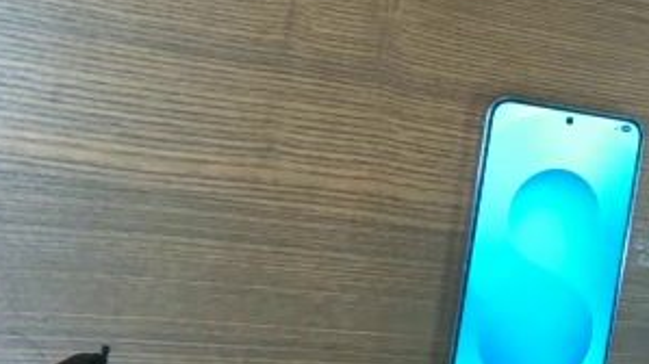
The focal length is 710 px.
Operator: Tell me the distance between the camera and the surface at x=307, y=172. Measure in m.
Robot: 0.282 m, roughly.
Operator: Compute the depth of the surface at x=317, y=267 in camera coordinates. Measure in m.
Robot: It's 0.286 m away.
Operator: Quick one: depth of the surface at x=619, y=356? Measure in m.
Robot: 0.300 m, roughly.
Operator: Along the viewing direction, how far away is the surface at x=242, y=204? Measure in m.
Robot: The camera is 0.281 m from the surface at x=242, y=204.
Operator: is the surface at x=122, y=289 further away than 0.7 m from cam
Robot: no
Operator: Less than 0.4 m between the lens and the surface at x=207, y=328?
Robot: yes
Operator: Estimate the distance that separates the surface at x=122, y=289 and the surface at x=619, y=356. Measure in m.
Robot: The distance is about 0.209 m.
